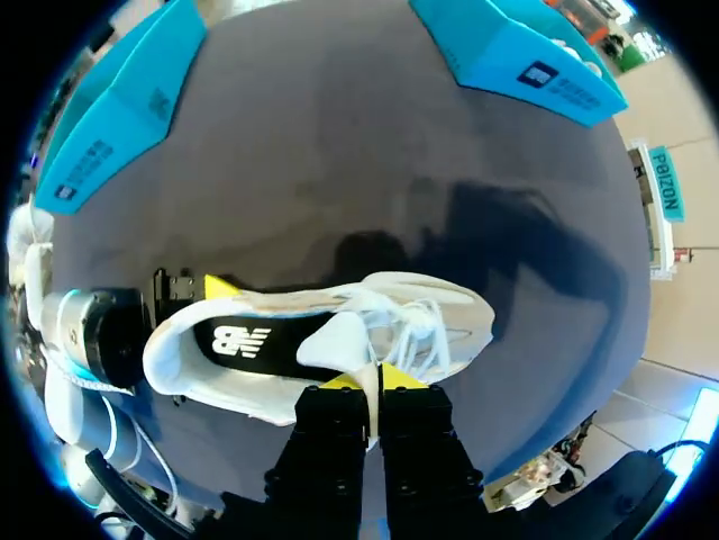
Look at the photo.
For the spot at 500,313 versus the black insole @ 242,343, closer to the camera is the black insole @ 242,343.
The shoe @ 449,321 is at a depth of 18 centimetres.
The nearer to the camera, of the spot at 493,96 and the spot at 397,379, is the spot at 397,379.
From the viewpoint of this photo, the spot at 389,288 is 19 centimetres away.
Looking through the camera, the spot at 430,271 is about 23 centimetres away.
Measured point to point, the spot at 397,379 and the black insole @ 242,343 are 15 centimetres apart.
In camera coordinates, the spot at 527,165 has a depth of 25 centimetres.
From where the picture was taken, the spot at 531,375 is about 26 centimetres away.
